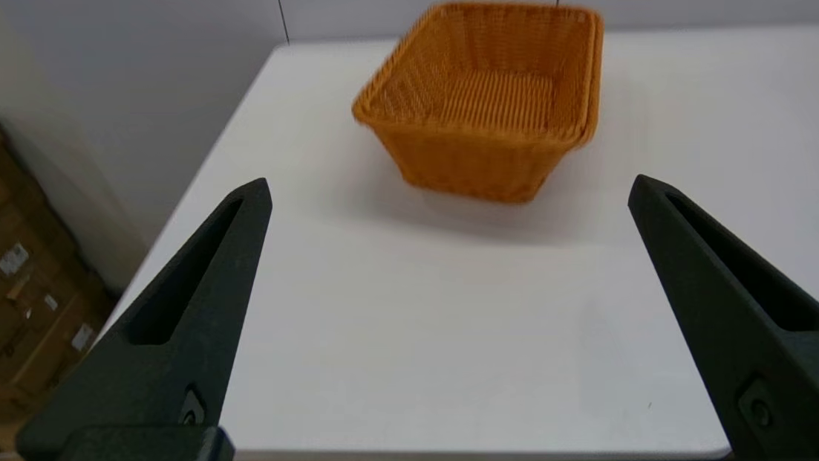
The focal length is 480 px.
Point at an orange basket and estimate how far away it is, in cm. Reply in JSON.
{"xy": [486, 97], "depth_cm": 56.5}
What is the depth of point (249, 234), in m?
0.10
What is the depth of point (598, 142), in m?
0.50
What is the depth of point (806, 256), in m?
0.37
